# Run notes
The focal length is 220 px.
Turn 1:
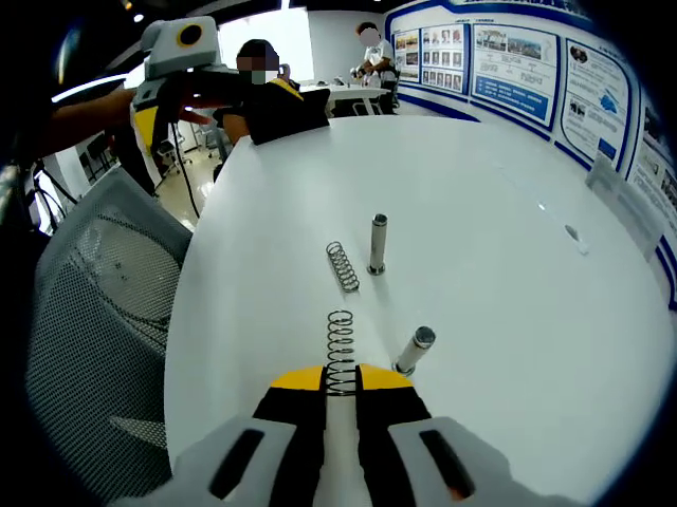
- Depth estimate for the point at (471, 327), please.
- In this image, the depth of the point at (471, 327) is roughly 0.160 meters.
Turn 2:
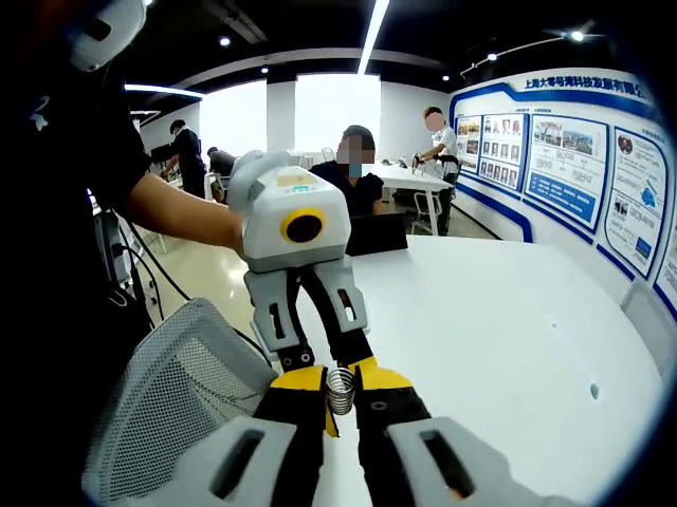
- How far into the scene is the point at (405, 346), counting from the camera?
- The point at (405, 346) is at a depth of 0.342 meters.
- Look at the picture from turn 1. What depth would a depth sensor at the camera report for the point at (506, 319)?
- The picture puts the point at (506, 319) at a depth of 0.159 meters.
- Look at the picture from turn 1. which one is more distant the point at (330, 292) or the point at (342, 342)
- Of the point at (330, 292) and the point at (342, 342), the one with the larger depth is the point at (330, 292).
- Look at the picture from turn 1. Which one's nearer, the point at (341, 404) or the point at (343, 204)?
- Between the point at (341, 404) and the point at (343, 204), the one that comes first in depth is the point at (341, 404).
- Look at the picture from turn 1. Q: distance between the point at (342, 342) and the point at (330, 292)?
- The straight-line distance between the point at (342, 342) and the point at (330, 292) is 0.048 meters.
